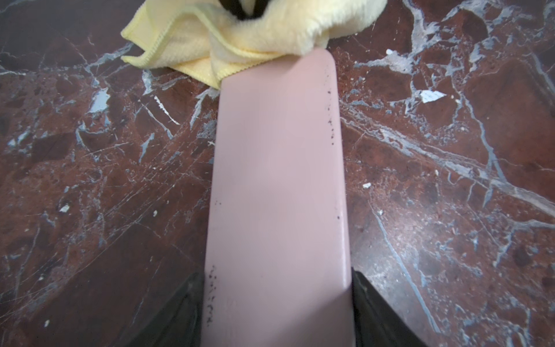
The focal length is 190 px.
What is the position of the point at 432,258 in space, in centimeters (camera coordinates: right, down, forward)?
(9.1, 4.7, 11.4)

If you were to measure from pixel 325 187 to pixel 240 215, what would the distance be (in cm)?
4.2

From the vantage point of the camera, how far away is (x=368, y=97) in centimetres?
14.1

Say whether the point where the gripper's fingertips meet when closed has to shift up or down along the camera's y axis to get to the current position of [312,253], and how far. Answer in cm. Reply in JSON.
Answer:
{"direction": "up", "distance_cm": 1.7}

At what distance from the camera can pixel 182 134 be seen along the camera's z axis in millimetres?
143

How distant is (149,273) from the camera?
12.2 cm

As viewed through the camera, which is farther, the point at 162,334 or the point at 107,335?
the point at 107,335

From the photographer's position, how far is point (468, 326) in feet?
0.345

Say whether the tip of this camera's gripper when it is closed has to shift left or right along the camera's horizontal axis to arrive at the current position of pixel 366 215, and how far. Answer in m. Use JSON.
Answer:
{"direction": "right", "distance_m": 0.056}

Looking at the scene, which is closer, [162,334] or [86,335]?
[162,334]

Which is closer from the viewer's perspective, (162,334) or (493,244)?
(162,334)

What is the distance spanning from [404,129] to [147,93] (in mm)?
192

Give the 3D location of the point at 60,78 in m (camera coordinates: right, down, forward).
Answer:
(-0.179, -0.073, 0.161)

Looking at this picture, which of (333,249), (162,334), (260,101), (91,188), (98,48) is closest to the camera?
(162,334)

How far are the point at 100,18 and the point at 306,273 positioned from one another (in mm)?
258

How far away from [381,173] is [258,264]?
0.311 ft

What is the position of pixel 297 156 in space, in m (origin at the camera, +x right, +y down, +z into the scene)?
(0.010, -0.007, 0.097)

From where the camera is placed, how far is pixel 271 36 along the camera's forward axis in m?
0.103

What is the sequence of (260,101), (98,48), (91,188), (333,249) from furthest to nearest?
(98,48), (91,188), (260,101), (333,249)

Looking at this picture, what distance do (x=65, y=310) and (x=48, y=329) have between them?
0.49 inches

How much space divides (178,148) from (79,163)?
7.4 cm

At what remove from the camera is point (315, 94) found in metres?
0.103

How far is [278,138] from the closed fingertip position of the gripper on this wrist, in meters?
0.067

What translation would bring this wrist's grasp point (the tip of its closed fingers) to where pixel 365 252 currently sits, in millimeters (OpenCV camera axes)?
(53, -6, 22)

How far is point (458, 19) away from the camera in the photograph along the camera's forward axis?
0.152 meters

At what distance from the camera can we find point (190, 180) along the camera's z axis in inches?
5.28

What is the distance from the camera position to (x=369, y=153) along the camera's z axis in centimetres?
13.1
